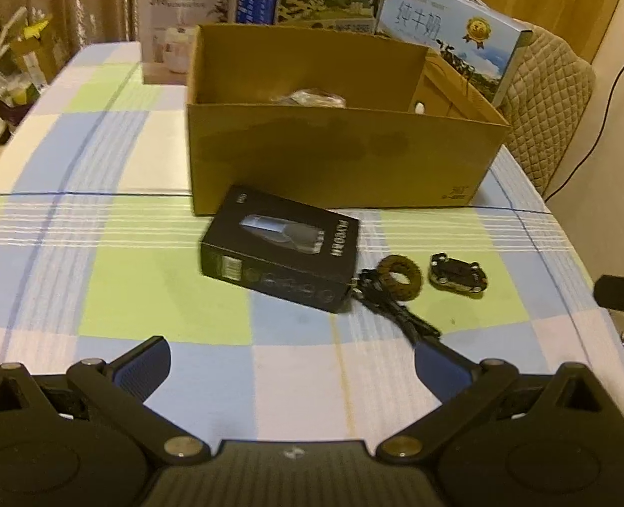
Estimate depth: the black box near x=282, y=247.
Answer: About 302 mm.
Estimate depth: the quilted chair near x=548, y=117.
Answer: About 806 mm.
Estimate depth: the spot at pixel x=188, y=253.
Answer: About 334 mm.
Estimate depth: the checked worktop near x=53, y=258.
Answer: About 297 mm.
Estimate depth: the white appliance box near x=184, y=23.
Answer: About 437 mm.
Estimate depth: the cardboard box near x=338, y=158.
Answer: About 341 mm.
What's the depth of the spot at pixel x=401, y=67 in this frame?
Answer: About 492 mm.
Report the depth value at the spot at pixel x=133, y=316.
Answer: About 282 mm.
